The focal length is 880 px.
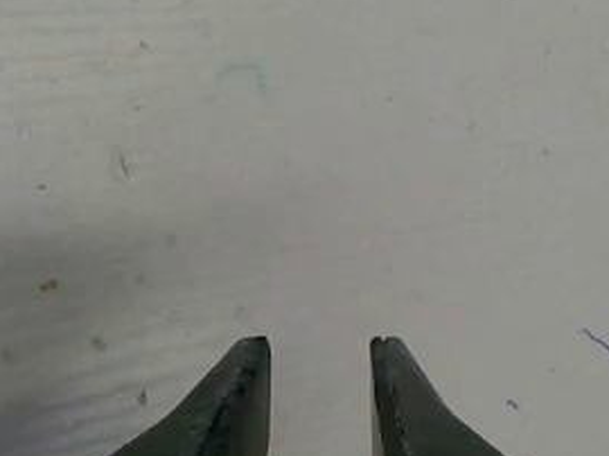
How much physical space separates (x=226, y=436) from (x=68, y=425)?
0.291ft

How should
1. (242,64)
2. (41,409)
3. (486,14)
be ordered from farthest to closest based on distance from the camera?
1. (486,14)
2. (242,64)
3. (41,409)

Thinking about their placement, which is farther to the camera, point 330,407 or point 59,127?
point 330,407

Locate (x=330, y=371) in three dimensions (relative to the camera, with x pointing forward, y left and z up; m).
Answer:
(0.220, -0.007, -0.036)

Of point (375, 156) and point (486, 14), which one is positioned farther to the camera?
point (486, 14)

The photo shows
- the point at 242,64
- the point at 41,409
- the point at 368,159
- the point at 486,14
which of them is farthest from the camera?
the point at 486,14

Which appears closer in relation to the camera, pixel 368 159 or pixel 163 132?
pixel 163 132

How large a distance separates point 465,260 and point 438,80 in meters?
0.051

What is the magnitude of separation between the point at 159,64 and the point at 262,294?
5.8cm

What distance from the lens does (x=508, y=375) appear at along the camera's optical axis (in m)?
0.255

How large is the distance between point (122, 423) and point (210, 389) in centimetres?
7.7

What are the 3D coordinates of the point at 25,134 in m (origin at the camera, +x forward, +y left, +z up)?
(0.179, 0.055, 0.019)

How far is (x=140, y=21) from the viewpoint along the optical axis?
7.59 inches

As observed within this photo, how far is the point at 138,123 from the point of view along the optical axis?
192mm

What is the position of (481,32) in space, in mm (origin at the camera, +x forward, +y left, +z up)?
(250, -51, 56)

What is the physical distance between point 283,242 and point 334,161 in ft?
0.084

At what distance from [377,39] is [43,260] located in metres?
0.103

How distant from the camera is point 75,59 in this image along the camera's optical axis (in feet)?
0.606

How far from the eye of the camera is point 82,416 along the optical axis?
0.185 meters

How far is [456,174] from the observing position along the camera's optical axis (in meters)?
0.245

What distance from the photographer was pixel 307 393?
8.53 inches

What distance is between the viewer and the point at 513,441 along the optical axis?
10.10 inches

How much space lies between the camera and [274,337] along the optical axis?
21.1cm
